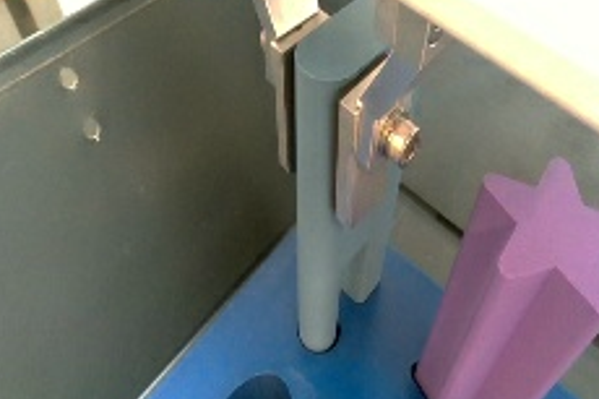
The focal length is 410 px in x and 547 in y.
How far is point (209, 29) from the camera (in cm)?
22.3
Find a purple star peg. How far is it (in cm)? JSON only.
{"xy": [529, 288], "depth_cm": 11.8}
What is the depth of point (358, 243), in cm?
17.8
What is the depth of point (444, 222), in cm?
30.8
